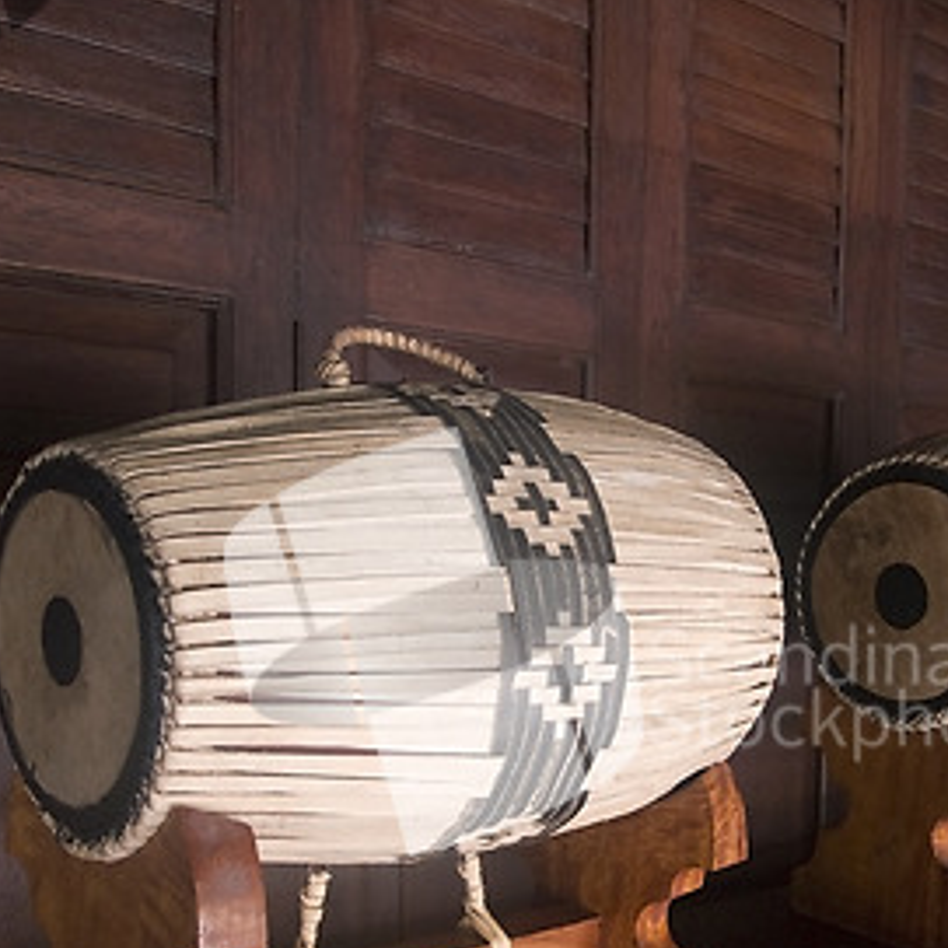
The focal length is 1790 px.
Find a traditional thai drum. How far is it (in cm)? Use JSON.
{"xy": [379, 620], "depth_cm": 94.4}
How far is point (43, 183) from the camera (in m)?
1.226
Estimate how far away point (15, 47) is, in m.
1.207
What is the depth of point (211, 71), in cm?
130.9
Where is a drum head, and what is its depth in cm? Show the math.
Location: (78, 648)
Endpoints: (61, 456), (92, 848)
Apparent size = sqrt((92 - 61)^2 + (848 - 456)^2) = 393 px
Physical size ≈ 21.2 cm
Distance from the camera = focal length * physical size / apparent size = 1790 * 21.2 / 393 = 96.6 cm
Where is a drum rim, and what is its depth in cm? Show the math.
Location: (152, 648)
Endpoints: (82, 456), (113, 841)
Apparent size = sqrt((113 - 82)^2 + (841 - 456)^2) = 386 px
Physical size ≈ 20.6 cm
Distance from the camera = focal length * physical size / apparent size = 1790 * 20.6 / 386 = 95.5 cm
